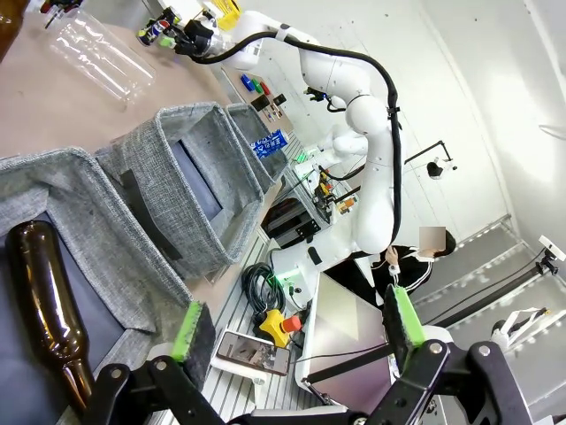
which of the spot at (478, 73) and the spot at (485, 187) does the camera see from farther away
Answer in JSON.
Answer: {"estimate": "spot at (485, 187)"}
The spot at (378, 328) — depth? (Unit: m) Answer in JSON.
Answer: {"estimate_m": 1.18}
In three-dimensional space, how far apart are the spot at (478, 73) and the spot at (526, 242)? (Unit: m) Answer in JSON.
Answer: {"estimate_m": 2.08}
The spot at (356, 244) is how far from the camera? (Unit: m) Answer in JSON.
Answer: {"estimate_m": 0.89}
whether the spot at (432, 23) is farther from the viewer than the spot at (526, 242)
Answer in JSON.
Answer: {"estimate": false}
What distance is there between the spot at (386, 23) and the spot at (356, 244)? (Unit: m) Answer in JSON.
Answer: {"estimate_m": 2.93}
